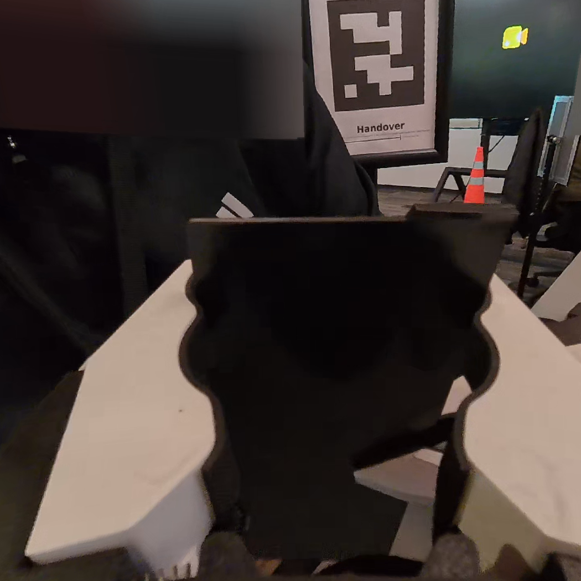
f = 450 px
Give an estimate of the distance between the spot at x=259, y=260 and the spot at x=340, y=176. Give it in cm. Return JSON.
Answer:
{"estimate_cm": 29.2}
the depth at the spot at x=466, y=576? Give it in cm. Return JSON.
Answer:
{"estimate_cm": 5.3}
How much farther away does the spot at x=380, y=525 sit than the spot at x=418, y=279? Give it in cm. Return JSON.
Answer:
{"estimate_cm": 6.6}
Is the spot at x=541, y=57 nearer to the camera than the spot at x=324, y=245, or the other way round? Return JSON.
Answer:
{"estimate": "spot at x=324, y=245"}
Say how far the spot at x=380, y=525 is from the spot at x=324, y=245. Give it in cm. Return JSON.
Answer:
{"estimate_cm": 13.0}
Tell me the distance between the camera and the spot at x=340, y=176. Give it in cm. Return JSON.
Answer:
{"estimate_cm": 38.0}
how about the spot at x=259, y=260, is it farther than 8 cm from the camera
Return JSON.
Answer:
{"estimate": true}
